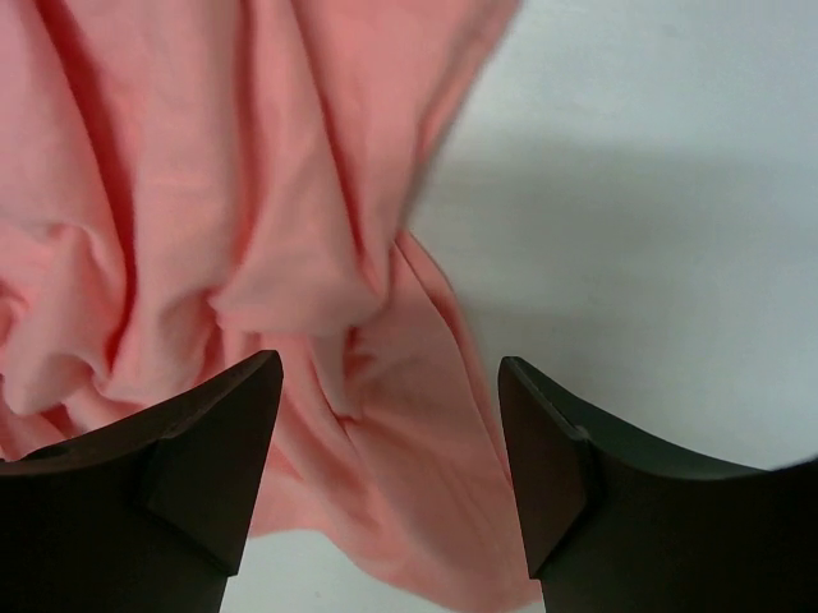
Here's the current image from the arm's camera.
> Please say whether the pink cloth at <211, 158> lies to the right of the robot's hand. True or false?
False
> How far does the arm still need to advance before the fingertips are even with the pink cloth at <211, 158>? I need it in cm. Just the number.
3.3
